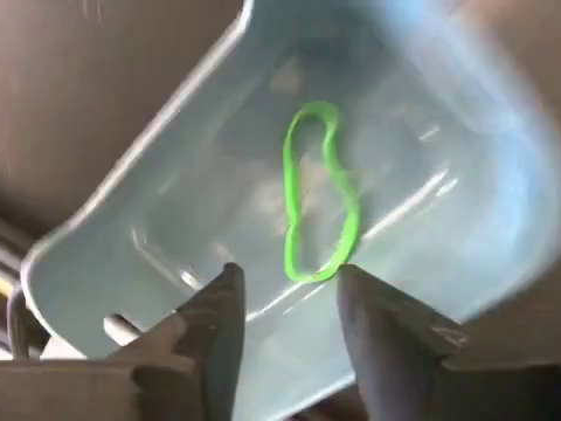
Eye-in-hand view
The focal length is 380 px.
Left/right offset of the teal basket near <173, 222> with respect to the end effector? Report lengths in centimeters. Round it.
It comes to 5 cm to the left.
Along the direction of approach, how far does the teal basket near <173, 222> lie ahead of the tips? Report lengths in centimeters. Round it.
7 cm more.
